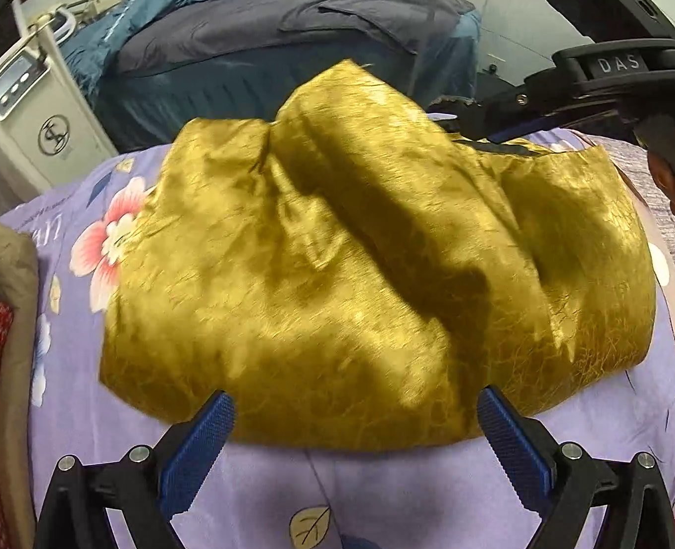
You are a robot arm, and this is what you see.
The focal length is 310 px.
[request] Let me know the depth of the point at 503,506.
[reply] The z-distance from the camera to the point at 503,506 is 16.0 centimeters.
[request] Could you estimate how far the point at 432,516 is from the camera?
[reply] Along the camera's viewing axis, the point at 432,516 is 16.3 centimeters out.
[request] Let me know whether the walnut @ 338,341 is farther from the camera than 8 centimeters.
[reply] I can't find the walnut in this picture.
[request] Point to a purple floral bedsheet, then give the depth in centimetres.
[reply] 357,504, 17.2 centimeters
